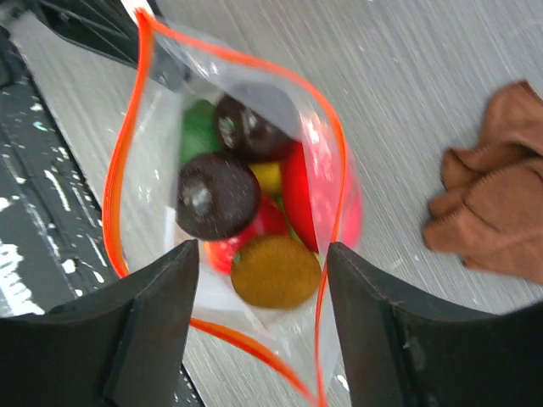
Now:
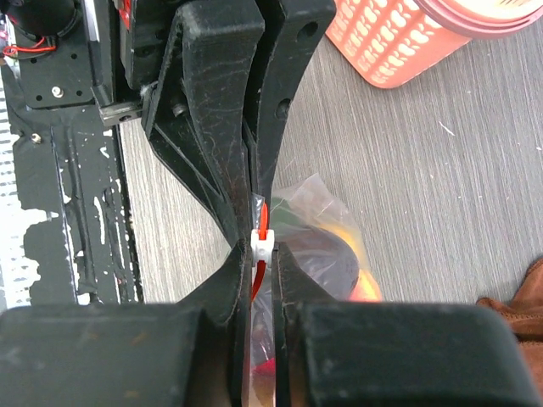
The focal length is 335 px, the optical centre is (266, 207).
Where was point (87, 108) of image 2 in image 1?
[8, 90]
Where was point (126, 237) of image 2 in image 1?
[87, 198]
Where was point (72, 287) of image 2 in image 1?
[52, 257]
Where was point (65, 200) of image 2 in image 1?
[20, 181]
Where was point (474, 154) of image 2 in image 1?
[398, 12]
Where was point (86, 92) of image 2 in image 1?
[1, 74]
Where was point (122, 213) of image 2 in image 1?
[76, 177]
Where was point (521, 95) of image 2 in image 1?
out of view
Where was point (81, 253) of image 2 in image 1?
[51, 225]
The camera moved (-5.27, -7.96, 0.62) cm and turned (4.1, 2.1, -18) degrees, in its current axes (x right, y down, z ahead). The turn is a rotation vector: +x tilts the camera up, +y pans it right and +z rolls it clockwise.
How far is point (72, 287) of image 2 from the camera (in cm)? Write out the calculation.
Same point in image 1: (52, 257)
Lens distortion: small
Without the rotation = (52, 257) rotated by (-4.1, -2.1, 18) degrees = (24, 210)
Shift in y = 210 - 287 = -77 px
Pixels from centre = 210 - 207 = 3 px
Depth = (focal length * move down - pixels from centre * move ahead) / shift = (335 * (-7.96) - 3 * 0.62) / (-77) = (-2666.6 - 1.86) / (-77) = -2668.46 / (-77) = 34.7 cm
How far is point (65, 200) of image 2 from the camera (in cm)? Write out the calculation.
Same point in image 1: (20, 181)
Lens distortion: small
Without the rotation = (20, 181) rotated by (-4.1, -2.1, 18) degrees = (21, 126)
Shift in y = 126 - 200 = -74 px
Pixels from centre = 126 - 207 = -81 px
Depth = (focal length * move down - pixels from centre * move ahead) / shift = (335 * (-7.96) - (-81) * 0.62) / (-74) = (-2666.6 - (-50.22)) / (-74) = -2616.38 / (-74) = 35.4 cm
